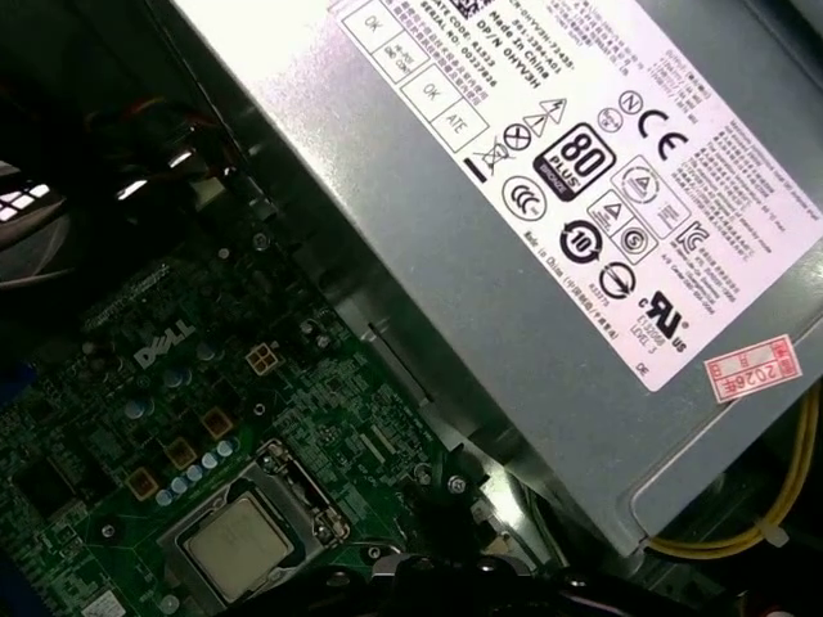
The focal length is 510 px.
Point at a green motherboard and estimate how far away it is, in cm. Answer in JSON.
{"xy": [203, 449], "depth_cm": 20.6}
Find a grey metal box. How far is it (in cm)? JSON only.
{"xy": [624, 453], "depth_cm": 7.7}
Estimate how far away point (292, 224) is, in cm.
22.5
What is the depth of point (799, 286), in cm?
8.2
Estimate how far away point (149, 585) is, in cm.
20.0
